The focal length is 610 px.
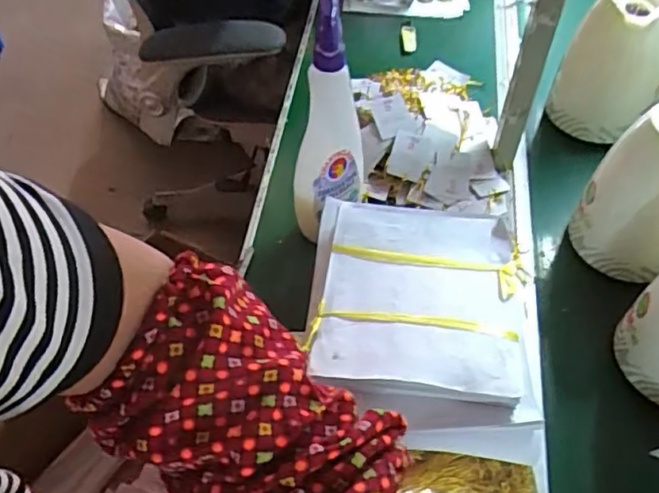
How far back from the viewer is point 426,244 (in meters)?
0.63

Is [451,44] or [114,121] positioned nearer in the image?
[451,44]

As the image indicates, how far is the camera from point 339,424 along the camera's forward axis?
0.33m

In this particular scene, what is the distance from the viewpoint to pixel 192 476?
0.32 m

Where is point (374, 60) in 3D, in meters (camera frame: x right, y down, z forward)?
(0.068, -0.271, 0.927)

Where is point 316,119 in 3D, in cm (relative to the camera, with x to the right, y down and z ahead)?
(-1.2, -12.8, 64.1)

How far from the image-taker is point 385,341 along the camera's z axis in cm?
54.3

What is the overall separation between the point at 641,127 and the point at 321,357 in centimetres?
42.8

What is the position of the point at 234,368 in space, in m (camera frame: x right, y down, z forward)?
(-0.049, 0.064, 0.317)

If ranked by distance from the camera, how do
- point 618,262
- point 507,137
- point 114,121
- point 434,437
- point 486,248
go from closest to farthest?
point 434,437, point 486,248, point 618,262, point 507,137, point 114,121

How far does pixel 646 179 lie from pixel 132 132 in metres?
1.20

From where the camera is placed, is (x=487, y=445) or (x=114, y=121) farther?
(x=114, y=121)

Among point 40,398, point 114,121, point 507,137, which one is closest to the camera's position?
point 40,398

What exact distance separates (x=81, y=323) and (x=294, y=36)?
2.567ft

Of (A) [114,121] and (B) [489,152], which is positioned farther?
(A) [114,121]

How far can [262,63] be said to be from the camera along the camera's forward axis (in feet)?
2.96

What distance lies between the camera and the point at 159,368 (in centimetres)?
31.2

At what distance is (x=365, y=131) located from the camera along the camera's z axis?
794 mm

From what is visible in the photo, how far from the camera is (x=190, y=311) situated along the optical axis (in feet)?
1.07

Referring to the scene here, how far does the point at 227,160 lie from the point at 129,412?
113.8 cm

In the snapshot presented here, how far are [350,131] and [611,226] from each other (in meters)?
0.32

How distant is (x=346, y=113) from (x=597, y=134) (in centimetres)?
40.5

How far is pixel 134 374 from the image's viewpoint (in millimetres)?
314
